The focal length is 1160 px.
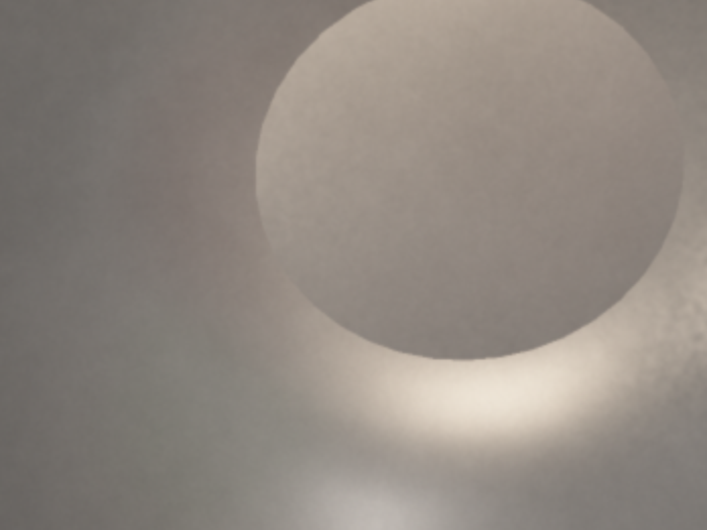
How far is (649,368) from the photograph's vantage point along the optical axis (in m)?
0.200

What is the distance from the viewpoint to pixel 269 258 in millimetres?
193

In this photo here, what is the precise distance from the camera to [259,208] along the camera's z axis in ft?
0.619

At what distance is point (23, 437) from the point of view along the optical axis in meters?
0.175

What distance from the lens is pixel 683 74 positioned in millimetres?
174

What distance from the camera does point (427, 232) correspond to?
190mm

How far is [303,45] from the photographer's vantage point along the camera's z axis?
174 millimetres

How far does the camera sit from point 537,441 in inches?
8.10

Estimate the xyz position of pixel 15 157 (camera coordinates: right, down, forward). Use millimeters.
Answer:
(-46, -14, 162)
